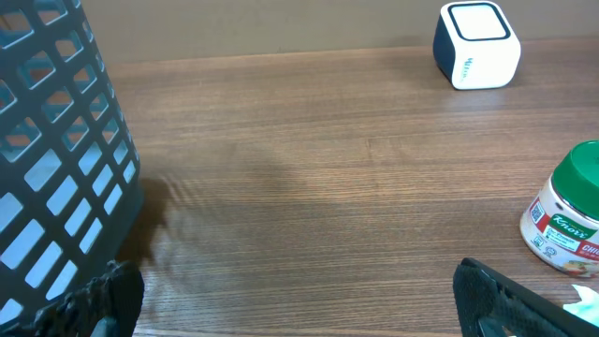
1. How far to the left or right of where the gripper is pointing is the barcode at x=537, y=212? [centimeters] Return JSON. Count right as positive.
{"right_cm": 18.7}
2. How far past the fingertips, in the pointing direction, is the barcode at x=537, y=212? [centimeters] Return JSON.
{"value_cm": 12.7}
